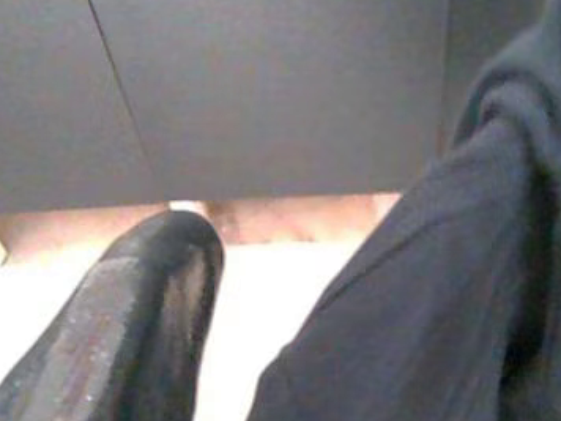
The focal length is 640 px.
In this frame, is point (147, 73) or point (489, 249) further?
point (147, 73)

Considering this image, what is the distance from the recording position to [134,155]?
2.761 ft

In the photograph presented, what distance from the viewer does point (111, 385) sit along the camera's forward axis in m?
0.060

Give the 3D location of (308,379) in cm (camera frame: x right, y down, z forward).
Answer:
(0.5, 3.2, 11.7)

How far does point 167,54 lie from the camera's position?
2.396 feet

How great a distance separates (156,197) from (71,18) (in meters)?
0.272

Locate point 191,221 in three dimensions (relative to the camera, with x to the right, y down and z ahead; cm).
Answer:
(-1.2, 0.2, 8.7)

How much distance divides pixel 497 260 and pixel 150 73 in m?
0.680

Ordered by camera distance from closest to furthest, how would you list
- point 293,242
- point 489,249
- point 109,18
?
point 489,249
point 109,18
point 293,242

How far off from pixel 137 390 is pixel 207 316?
26 millimetres

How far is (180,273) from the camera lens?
0.252 feet

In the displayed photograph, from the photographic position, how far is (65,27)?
71.6 cm

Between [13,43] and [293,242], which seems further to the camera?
[293,242]

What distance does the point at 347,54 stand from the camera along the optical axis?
2.352 feet

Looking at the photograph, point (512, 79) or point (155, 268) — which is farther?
point (512, 79)

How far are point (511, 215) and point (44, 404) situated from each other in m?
0.092

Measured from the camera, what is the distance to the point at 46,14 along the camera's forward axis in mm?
707

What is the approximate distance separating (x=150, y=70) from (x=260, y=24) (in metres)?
0.145

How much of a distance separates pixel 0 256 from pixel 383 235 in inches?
46.45

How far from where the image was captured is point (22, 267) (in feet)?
3.776

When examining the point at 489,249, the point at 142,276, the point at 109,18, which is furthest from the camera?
the point at 109,18

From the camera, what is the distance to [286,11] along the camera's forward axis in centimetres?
68.2

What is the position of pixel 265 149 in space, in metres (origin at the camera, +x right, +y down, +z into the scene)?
(-0.019, -0.079, 0.821)
